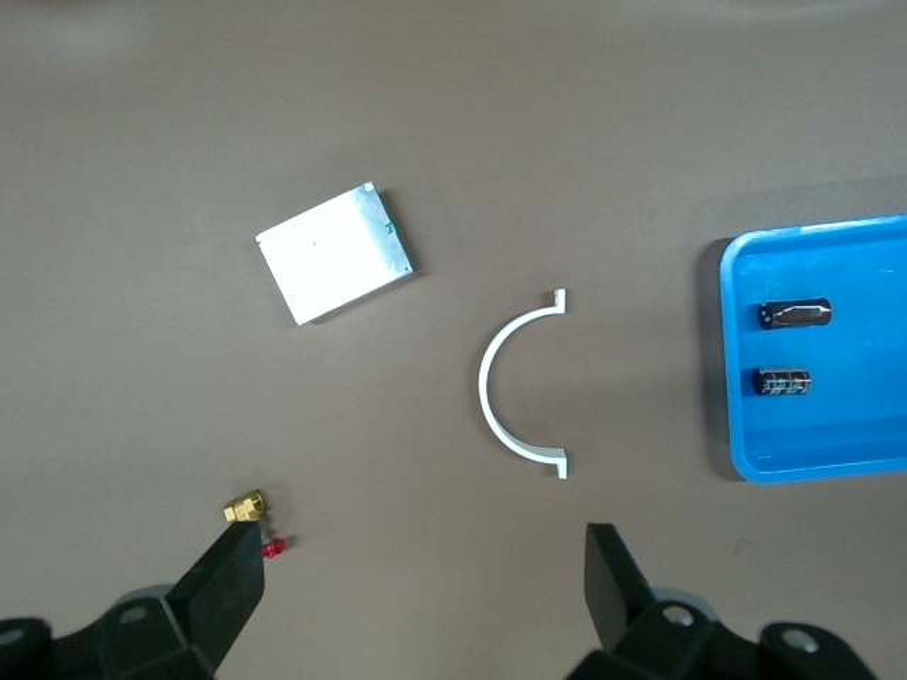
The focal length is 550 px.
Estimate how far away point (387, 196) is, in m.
0.578
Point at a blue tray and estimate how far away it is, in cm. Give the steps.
Position in the image: (845, 428)
Edge pixels: (812, 227), (826, 476)
Apparent span = √((826 - 812)² + (476 - 227)²) = 249 px
True span ≈ 25.9 cm
Depth = focal length × true span / apparent span = 550 × 25.9 / 249 = 57.2 cm
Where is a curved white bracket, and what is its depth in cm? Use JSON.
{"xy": [553, 456], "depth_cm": 58.1}
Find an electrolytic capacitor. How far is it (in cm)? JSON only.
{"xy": [801, 312], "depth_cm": 55.3}
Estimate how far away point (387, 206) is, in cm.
57.9
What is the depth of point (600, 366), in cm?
59.3
